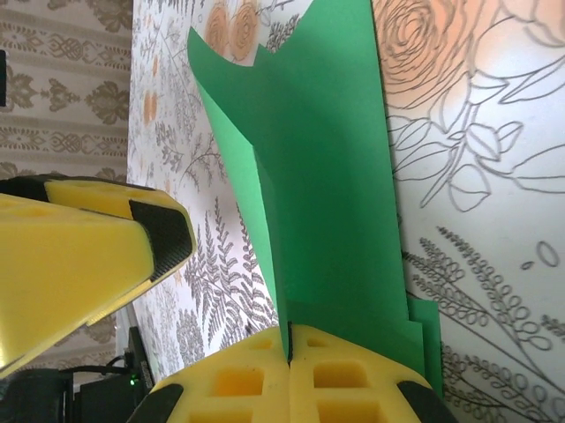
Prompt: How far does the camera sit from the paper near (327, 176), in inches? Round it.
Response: 4 in

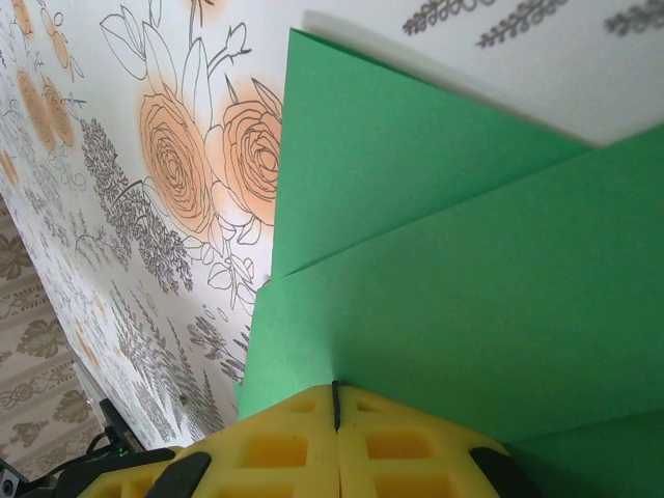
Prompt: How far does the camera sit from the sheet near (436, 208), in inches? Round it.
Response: 2 in

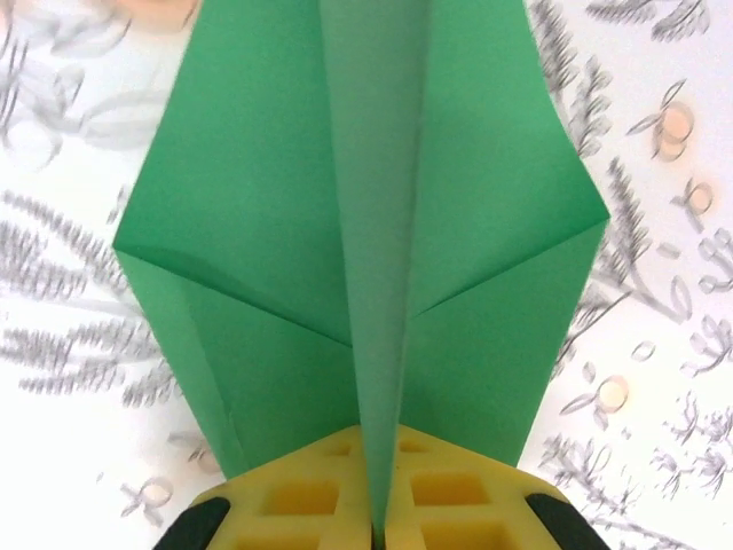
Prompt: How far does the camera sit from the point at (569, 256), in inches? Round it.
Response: 4 in

